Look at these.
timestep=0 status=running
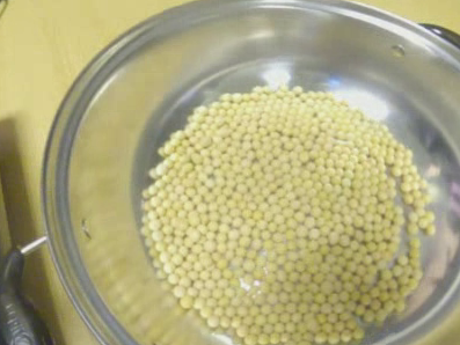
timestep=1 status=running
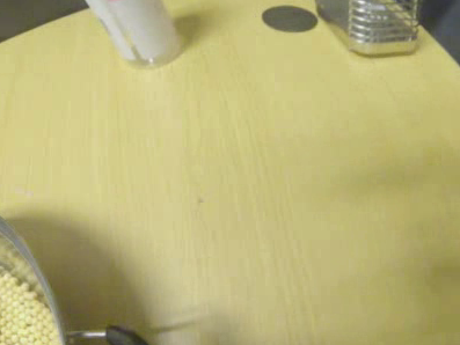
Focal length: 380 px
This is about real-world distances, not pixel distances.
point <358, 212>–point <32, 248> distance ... 25.4 cm
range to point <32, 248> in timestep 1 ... 26.2 cm
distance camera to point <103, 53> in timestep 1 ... 38.5 cm
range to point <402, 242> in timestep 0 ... 21.2 cm
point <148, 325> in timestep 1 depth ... 22.2 cm
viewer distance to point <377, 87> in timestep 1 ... 31.8 cm
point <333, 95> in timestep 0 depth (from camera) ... 27.4 cm
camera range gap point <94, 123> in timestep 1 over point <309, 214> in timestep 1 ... 7.0 cm
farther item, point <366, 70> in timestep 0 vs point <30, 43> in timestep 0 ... point <30, 43> in timestep 0
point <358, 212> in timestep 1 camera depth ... 25.5 cm
